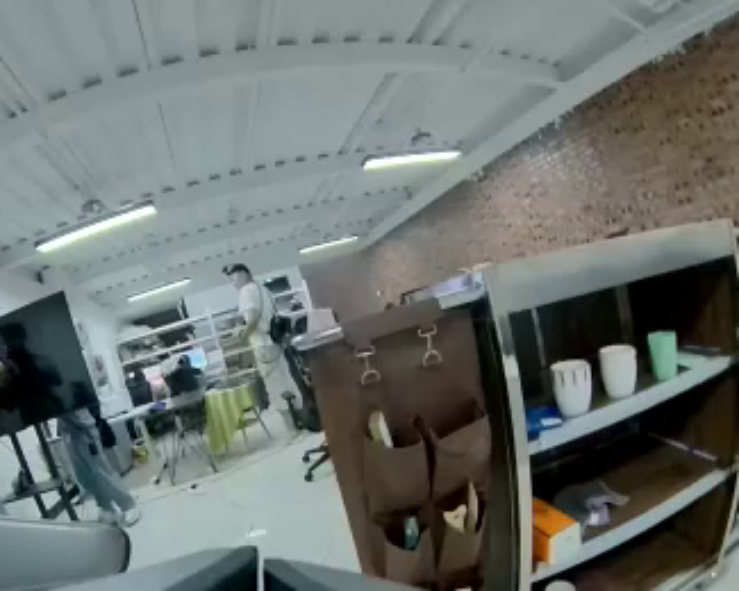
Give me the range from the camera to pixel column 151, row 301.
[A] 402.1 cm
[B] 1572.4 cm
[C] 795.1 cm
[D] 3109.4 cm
[A]
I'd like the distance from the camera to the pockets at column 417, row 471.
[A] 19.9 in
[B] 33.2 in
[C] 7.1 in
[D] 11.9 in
[A]
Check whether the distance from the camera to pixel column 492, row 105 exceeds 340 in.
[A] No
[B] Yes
[A]
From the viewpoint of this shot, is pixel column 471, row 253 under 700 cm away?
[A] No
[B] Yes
[B]
